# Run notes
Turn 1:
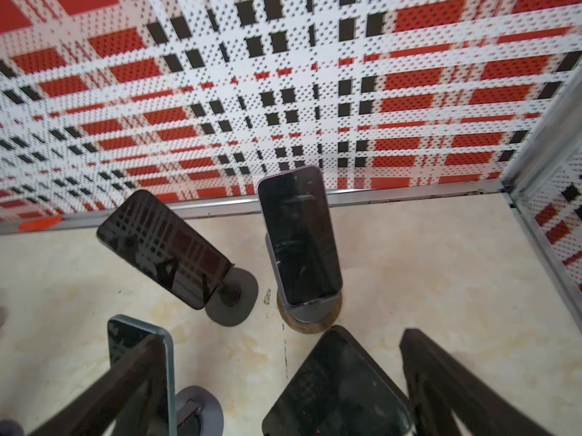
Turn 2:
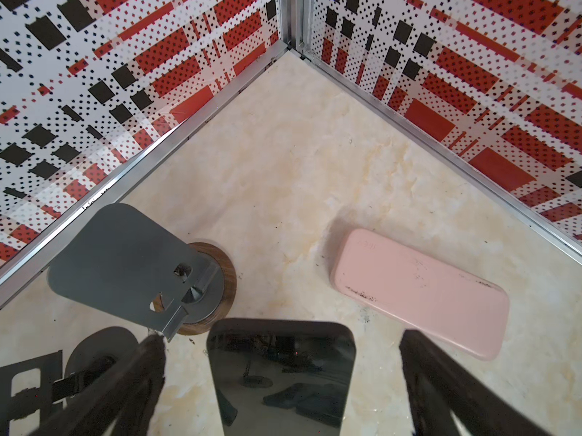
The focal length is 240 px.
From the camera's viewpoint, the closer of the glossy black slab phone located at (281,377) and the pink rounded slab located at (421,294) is the glossy black slab phone.
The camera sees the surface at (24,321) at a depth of 27 centimeters.
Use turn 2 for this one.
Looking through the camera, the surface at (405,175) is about 31 centimeters away.
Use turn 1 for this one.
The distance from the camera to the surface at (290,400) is 21 centimeters.
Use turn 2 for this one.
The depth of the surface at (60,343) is 26 centimeters.
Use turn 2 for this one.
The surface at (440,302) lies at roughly 24 centimeters from the camera.
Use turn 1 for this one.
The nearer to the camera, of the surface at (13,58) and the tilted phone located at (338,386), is the tilted phone located at (338,386).
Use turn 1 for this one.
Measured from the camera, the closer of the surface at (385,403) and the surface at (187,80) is the surface at (385,403).
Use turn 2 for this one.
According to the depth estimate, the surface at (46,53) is 22 centimeters from the camera.
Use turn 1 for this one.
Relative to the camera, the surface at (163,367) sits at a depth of 9 centimeters.
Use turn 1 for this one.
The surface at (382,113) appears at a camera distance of 37 centimeters.
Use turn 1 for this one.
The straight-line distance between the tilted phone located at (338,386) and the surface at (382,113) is 34 centimeters.
